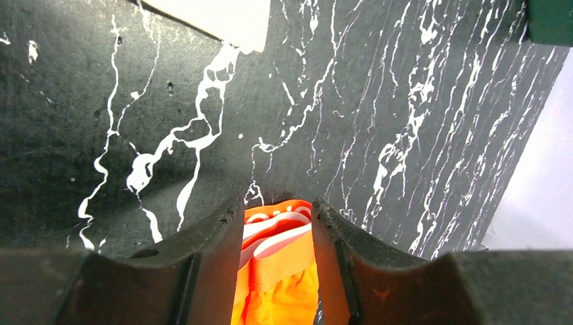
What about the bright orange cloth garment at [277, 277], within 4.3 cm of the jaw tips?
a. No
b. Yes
a

